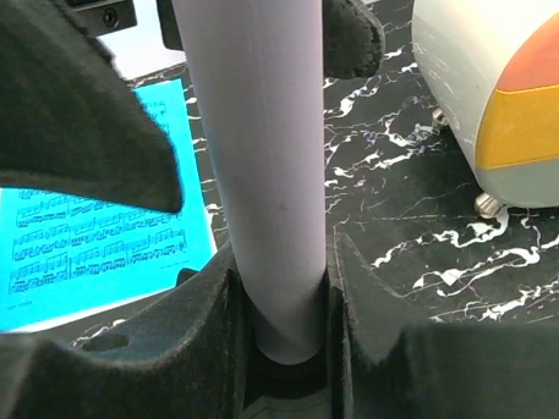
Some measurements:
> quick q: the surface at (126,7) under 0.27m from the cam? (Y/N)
Y.
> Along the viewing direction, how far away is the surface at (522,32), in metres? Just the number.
0.332
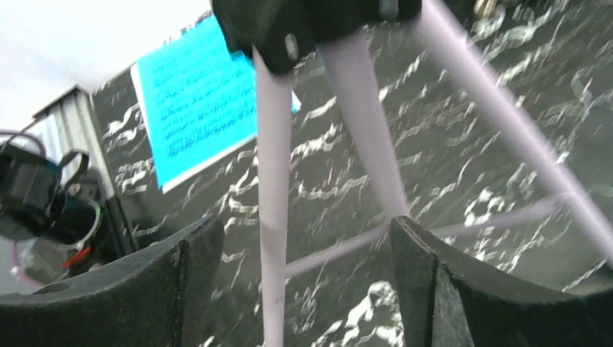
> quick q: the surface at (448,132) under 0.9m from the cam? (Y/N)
Y.
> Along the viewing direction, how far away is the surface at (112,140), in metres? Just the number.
0.574
